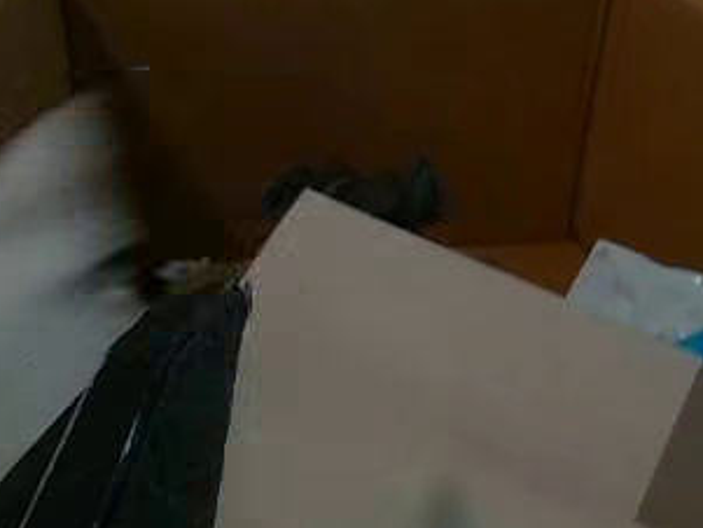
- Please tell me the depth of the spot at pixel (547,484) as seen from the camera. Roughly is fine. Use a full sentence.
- From the lens, the spot at pixel (547,484) is about 152 mm away.
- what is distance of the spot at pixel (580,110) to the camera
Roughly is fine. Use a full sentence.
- The estimated depth of the spot at pixel (580,110) from the camera is 563 mm.
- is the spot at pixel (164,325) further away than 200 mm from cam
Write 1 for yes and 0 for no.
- 0
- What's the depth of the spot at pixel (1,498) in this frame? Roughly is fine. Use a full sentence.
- From the lens, the spot at pixel (1,498) is about 78 mm away.
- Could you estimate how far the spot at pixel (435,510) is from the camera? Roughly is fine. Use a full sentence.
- From where the picture was taken, the spot at pixel (435,510) is about 146 mm away.
